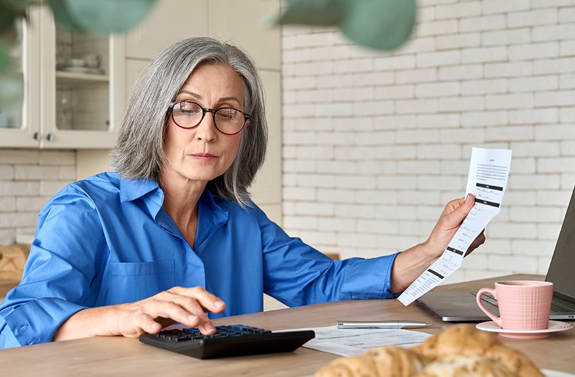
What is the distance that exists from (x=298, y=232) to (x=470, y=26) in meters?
1.76

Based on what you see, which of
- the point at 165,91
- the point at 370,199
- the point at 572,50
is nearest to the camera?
the point at 165,91

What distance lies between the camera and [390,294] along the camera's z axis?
76.2 inches

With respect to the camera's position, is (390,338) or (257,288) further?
(257,288)

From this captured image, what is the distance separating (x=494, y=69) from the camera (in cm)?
419

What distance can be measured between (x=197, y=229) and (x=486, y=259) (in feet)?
8.58

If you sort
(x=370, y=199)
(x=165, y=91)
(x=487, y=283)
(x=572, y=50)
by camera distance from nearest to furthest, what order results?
1. (x=165, y=91)
2. (x=487, y=283)
3. (x=572, y=50)
4. (x=370, y=199)

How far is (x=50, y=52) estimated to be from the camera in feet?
12.5

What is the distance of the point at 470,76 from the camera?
427cm

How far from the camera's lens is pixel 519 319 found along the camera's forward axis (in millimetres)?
1302

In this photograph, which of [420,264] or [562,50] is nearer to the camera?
[420,264]

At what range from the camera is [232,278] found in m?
2.05

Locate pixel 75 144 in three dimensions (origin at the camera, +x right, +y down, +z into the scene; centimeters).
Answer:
(-114, -24, 399)

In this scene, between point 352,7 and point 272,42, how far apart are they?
464 cm

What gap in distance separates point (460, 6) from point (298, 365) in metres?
3.59

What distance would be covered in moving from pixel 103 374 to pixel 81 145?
10.3ft

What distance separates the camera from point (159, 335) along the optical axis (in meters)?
1.23

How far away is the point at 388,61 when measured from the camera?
4.45 metres

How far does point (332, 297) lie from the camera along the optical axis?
6.68 feet

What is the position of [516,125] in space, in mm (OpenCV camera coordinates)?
(1272, -351, 4125)

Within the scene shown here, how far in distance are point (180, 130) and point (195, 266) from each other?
346mm

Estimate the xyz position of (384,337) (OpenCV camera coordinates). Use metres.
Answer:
(0.17, 0.27, 1.32)
